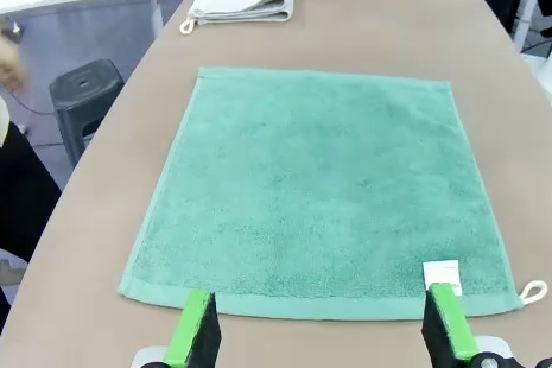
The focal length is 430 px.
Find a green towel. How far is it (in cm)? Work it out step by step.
Position in the image: (310, 190)
Edges: (156, 189), (488, 202)
Size in the image = √((488 − 156)² + (202 − 189)²) = 332 px
True size ≈ 33.7 cm
Depth = focal length × true size ÷ size in the image = 430 × 33.7 ÷ 332 = 43.6 cm
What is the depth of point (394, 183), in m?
0.430
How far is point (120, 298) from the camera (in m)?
0.329
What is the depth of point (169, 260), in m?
0.357
